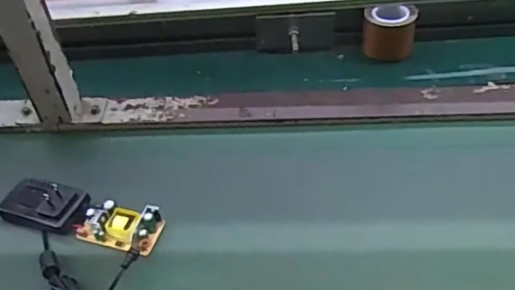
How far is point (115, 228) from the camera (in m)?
0.471
